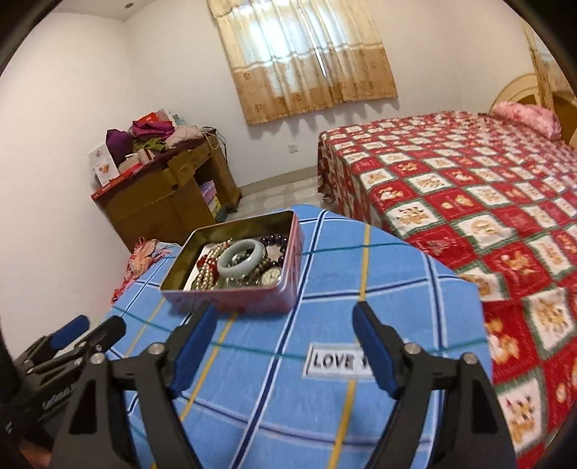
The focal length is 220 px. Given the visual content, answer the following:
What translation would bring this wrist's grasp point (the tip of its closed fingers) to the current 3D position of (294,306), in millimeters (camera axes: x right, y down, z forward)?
(14, 35, 128)

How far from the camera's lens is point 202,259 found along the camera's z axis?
1.234ft

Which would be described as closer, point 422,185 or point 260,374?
point 260,374

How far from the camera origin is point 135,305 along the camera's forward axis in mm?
342

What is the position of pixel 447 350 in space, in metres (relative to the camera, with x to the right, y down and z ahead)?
(0.142, 0.089, 0.133)

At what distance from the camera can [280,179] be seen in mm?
2248

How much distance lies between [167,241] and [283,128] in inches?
58.64

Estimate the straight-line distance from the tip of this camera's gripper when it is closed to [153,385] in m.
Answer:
0.088

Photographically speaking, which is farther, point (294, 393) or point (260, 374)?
point (260, 374)

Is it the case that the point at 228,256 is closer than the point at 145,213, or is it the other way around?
the point at 228,256

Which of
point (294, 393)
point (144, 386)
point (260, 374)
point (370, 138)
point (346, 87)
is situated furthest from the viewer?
point (346, 87)

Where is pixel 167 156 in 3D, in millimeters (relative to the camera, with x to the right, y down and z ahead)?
(-628, -490, 1025)

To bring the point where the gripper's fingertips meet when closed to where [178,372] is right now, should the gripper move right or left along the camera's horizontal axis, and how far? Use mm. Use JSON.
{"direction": "left", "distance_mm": 38}

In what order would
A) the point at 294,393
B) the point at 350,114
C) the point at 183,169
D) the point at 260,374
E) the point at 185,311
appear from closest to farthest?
the point at 294,393, the point at 260,374, the point at 185,311, the point at 183,169, the point at 350,114

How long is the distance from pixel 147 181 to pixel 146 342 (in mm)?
1061

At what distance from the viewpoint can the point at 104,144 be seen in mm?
913

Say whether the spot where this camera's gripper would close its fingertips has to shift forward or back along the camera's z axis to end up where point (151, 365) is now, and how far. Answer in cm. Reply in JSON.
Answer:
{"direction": "back", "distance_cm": 6.8}

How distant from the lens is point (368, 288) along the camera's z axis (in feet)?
0.757

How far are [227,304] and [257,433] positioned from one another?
16.0 centimetres

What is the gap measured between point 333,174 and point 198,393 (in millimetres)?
1058

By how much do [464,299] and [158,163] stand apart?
50.34 inches

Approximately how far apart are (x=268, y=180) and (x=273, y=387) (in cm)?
224.6

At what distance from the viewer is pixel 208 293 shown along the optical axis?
0.846 feet

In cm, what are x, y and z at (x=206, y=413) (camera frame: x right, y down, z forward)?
(-7.7, 17.2, 16.9)

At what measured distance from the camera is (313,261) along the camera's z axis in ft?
0.991

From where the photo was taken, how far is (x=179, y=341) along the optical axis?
76 millimetres

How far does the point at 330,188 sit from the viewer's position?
1.474 m
